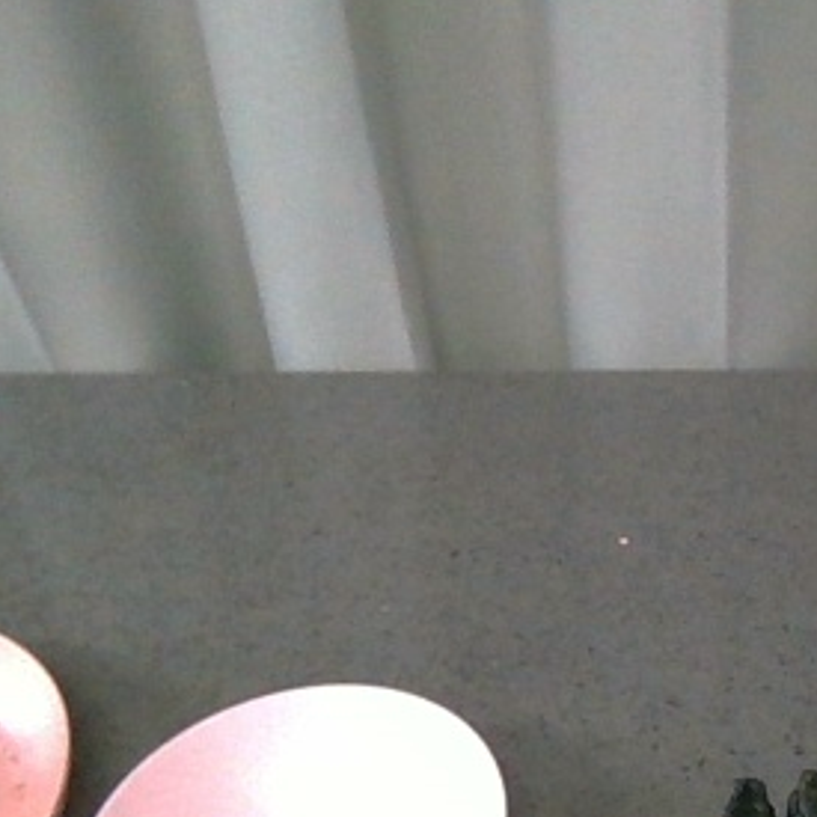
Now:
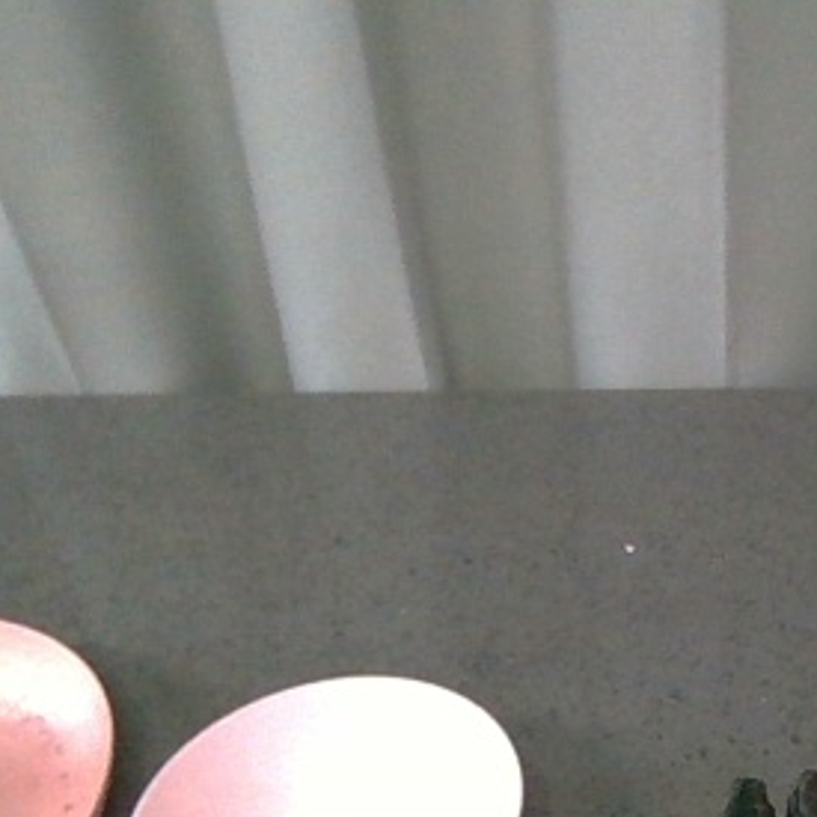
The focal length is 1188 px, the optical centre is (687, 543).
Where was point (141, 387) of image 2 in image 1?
[114, 365]
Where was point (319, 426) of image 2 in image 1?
[301, 408]
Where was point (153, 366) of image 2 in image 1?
[127, 344]
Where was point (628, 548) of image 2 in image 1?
[622, 540]
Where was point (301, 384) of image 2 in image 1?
[282, 363]
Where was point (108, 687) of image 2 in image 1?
[67, 690]
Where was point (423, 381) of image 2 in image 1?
[410, 361]
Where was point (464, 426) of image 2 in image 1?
[453, 409]
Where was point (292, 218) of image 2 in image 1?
[272, 190]
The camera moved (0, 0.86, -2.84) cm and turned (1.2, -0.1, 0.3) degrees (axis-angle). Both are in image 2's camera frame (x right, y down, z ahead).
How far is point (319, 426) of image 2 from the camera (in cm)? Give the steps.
Match in image 1: (301, 408)
Lens distortion: small
With the camera's turn undone = (301, 408) rotated by (-1.2, 0.1, -0.3) degrees = (303, 435)
Parallax in x = 303 - 319 = -16 px
Pixels from centre = 303 - 687 = -384 px
Depth = (focal length * move right - pixels from centre * move ahead) / parallax = (1188 * 0 - (-384) * (-2.84)) / (-16) = (0 - 1090.56) / (-16) = -1090.56 / (-16) = 68.2 cm
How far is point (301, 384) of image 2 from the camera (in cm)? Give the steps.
Match in image 1: (282, 363)
Lens distortion: small
With the camera's turn undone = (282, 363) rotated by (-1.2, 0.1, -0.3) degrees = (285, 391)
Parallax in x = 285 - 301 = -16 px
Pixels from centre = 285 - 687 = -402 px
Depth = (focal length * move right - pixels from centre * move ahead) / parallax = (1188 * 0 - (-402) * (-2.84)) / (-16) = (0 - 1141.68) / (-16) = -1141.68 / (-16) = 71.4 cm
